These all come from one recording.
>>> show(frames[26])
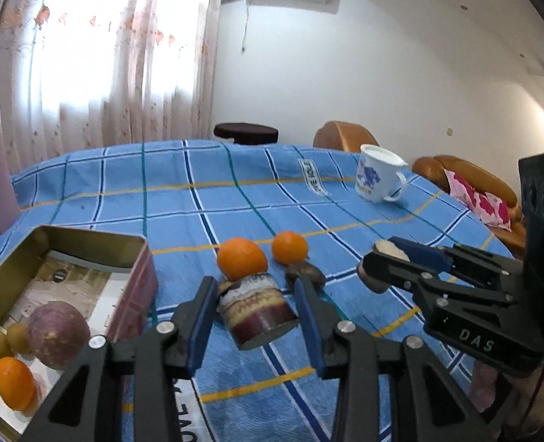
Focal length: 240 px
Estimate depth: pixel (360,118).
89.9 inches.
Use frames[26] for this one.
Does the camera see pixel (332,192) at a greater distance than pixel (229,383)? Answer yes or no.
Yes.
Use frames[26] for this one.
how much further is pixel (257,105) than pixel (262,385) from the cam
86.5 inches.
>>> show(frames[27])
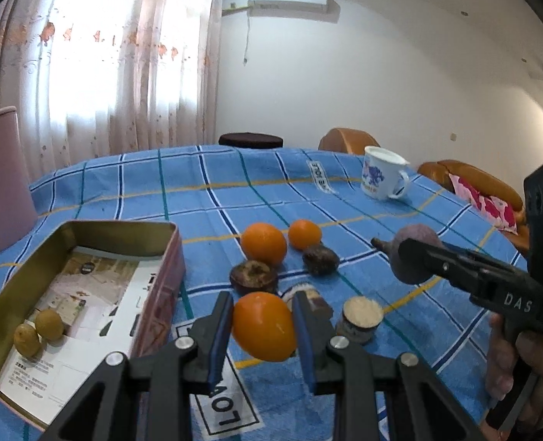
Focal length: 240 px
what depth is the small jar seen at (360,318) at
6.0 inches.
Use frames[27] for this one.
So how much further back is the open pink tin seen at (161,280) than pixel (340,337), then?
2.8 inches.
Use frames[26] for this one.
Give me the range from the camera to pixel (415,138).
90.1 inches.
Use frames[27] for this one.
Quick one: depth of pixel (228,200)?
14.6 inches.
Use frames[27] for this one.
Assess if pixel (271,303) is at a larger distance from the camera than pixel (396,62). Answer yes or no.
No.
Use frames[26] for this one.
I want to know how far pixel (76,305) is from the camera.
5.6 inches.
